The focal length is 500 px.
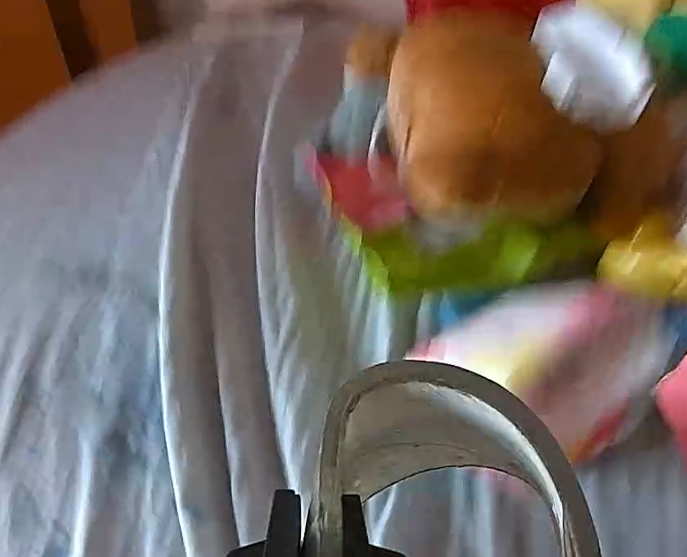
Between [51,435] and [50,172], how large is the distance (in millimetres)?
282

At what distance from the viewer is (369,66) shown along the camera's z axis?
0.246m

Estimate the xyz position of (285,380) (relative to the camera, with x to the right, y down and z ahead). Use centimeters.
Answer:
(-2.6, 4.6, 22.1)

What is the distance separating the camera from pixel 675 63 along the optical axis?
28.0cm

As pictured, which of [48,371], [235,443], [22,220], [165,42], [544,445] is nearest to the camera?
[544,445]

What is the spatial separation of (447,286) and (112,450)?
0.175 metres

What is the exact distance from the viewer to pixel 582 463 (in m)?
0.188

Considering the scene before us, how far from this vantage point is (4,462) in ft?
0.640

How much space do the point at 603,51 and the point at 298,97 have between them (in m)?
0.286

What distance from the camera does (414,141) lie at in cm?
21.3

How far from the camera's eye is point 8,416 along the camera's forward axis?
21.4cm

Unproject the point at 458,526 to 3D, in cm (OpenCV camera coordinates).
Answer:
(4.5, 9.3, 17.2)

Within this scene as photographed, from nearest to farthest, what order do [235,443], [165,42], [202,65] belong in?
[235,443], [202,65], [165,42]

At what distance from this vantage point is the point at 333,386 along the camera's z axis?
21.9 cm

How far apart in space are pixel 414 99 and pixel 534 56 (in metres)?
0.061

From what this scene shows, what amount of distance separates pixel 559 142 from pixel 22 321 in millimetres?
306

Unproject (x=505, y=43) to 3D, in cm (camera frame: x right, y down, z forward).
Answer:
(7.6, -11.4, 21.1)

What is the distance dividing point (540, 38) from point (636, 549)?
0.745 feet

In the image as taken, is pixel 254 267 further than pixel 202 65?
No

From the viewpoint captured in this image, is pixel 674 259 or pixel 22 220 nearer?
pixel 674 259

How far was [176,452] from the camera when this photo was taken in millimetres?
196

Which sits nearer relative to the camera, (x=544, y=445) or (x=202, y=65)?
(x=544, y=445)

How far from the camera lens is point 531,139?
7.81 inches
